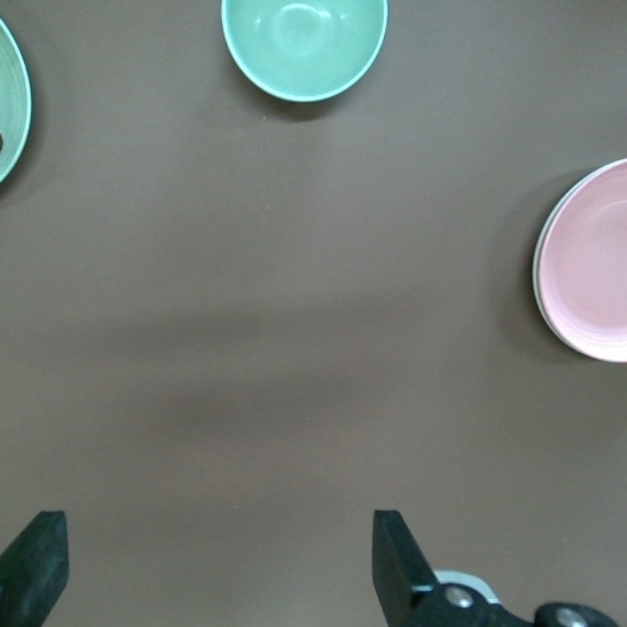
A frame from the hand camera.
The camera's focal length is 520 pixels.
Question: Determine the left-right offset of the green bowl seen at column 308, row 50 from the fingertips. I need it in millimetres.
Answer: That's 58 mm right.

